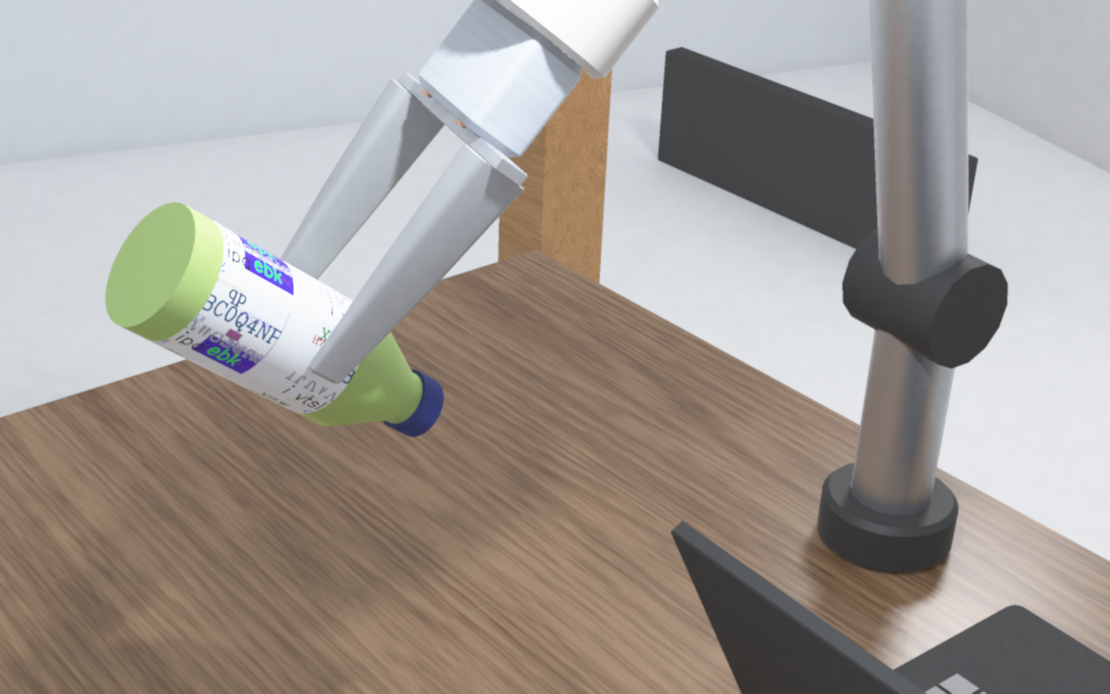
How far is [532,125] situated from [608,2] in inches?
2.42

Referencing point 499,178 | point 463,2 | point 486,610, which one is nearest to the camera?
point 499,178

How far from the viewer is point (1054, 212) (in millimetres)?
3776

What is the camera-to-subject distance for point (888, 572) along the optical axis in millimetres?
1016

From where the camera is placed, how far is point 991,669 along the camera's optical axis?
0.918 meters

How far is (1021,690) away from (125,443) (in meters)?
0.620

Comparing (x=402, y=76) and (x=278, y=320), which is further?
(x=402, y=76)

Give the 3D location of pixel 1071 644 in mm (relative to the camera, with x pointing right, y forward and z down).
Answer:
(306, 942, 176)

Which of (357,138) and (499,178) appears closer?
(499,178)

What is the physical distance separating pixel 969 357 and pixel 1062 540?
17.9 centimetres

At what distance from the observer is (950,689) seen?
900mm

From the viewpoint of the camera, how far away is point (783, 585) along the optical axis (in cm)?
100.2

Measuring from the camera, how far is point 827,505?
1.028 metres

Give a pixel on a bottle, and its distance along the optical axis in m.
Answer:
[256, 323], 0.660 m

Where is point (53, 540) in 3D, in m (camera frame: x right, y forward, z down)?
(-0.320, 1.013, 0.123)

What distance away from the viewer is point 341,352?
67.9cm

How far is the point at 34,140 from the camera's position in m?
3.786

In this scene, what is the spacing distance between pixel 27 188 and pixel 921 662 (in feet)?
10.293
